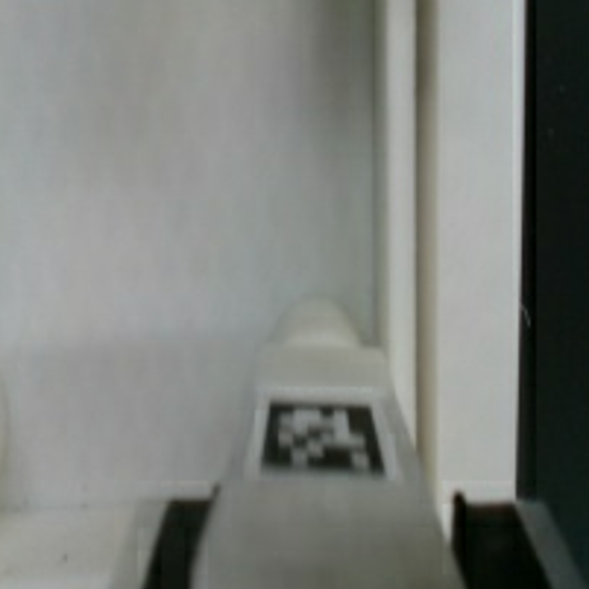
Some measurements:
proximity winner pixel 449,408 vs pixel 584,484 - pixel 449,408
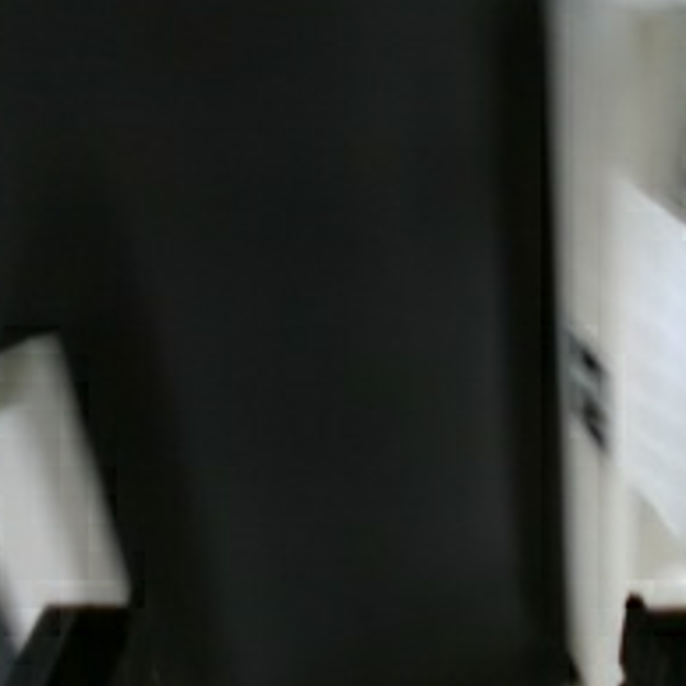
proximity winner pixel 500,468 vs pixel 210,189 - pixel 210,189
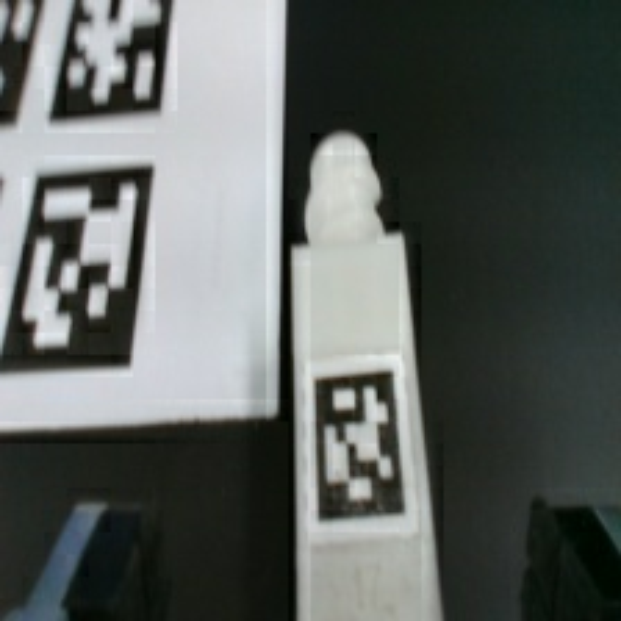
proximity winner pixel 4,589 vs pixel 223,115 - pixel 4,589
